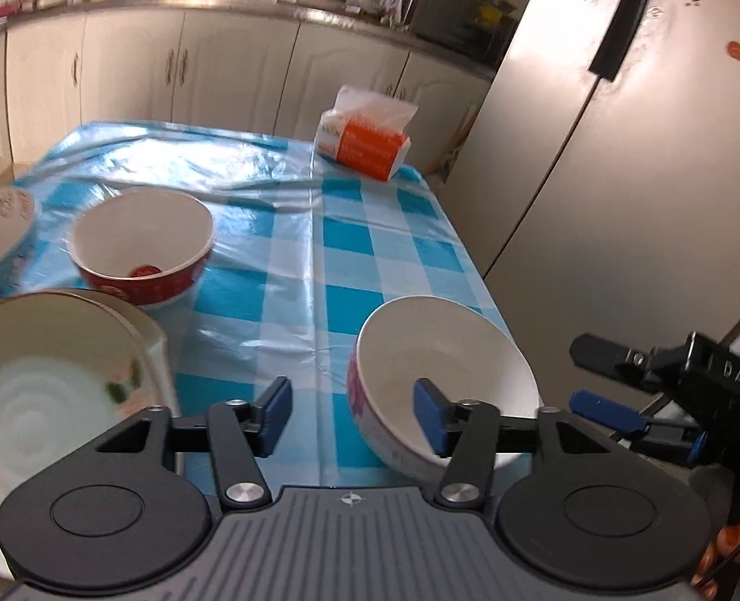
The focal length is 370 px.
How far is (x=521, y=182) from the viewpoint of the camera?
0.770m

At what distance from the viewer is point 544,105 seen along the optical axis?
0.685 metres

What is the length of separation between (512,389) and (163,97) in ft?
4.365

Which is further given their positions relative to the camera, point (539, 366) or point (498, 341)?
point (539, 366)

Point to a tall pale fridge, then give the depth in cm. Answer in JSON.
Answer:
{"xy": [623, 157], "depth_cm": 50.2}

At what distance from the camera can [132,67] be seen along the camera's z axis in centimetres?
86.2

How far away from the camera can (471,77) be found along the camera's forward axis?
3.807 feet

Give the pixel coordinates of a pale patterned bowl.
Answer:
(5,226)

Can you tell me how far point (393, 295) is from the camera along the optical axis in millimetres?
337

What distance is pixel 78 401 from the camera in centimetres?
15.0

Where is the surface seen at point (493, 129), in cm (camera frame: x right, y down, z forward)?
(33.1, -45.3, 87.3)

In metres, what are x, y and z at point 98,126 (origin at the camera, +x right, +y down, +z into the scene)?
(-0.409, -0.264, 0.401)

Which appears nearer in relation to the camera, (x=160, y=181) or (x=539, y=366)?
(x=160, y=181)

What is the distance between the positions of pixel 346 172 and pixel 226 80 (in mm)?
873

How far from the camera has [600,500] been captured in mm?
51

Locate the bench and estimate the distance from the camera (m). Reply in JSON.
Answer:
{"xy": [336, 241], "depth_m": 0.370}

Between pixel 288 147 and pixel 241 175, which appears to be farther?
pixel 288 147

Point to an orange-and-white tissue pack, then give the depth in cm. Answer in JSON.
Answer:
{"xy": [366, 138], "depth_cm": 48.0}

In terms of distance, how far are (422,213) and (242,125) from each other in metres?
0.978

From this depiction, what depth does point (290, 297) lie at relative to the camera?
0.967 feet

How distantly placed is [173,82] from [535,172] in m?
1.138
